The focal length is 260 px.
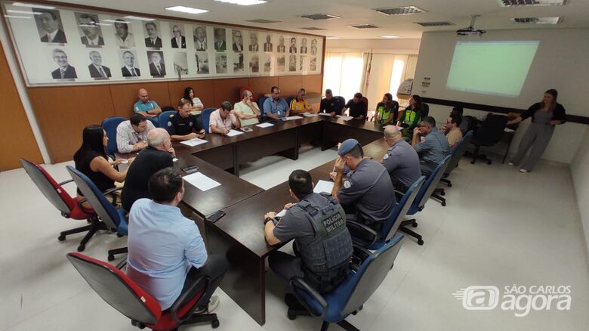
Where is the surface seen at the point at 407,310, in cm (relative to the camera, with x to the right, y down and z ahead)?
(91, 117, 211)

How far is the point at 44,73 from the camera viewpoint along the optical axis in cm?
402

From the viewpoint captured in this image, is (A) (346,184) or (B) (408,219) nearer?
(A) (346,184)

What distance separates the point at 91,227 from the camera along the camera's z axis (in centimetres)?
265

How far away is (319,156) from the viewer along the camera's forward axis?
534 cm

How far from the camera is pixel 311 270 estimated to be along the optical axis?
164 cm

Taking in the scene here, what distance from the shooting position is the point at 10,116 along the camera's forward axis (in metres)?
4.03

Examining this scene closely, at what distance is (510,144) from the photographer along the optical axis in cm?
563

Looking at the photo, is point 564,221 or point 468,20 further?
point 468,20

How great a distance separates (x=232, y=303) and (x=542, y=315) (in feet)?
8.31

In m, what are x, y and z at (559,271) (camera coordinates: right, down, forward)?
(2.62, 1.05, 2.58)

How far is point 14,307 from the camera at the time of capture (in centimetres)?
200

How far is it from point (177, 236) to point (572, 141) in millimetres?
7187

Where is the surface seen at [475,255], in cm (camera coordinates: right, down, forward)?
(191, 95, 275)

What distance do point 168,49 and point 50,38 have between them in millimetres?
1761

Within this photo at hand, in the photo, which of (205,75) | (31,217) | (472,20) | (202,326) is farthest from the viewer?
(205,75)

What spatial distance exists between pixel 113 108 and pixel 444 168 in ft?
17.6

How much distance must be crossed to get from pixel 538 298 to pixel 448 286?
2.46ft

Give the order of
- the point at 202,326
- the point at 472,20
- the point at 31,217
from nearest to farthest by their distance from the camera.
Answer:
the point at 202,326 → the point at 31,217 → the point at 472,20

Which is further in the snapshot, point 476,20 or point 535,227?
point 476,20

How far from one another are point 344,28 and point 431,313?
593cm

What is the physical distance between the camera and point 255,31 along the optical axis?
652cm

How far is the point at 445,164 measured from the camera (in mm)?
2729
